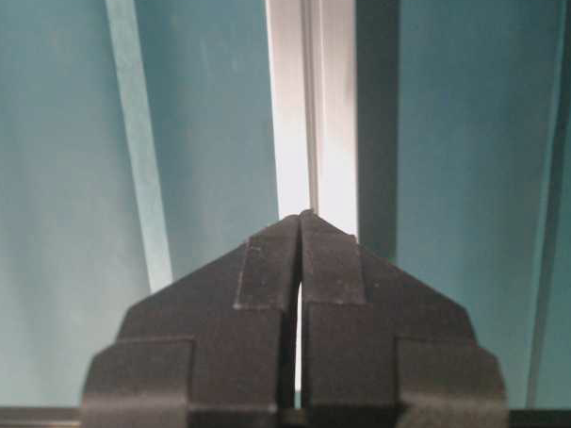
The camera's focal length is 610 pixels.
The depth of pixel (56, 57) is ten inches.
The distance between the lens and pixel (146, 8) is ten inches.
From the viewpoint of this photo, pixel (97, 282) is twelve inches away.
Pixel (256, 46) is at a depth of ten inches.
Relative to the camera, pixel (334, 200) sits at a depth of nine inches.
Relative to the camera, pixel (165, 140) sits at a depth of eleven inches.
Looking through the camera, pixel (100, 74) is about ten inches away.
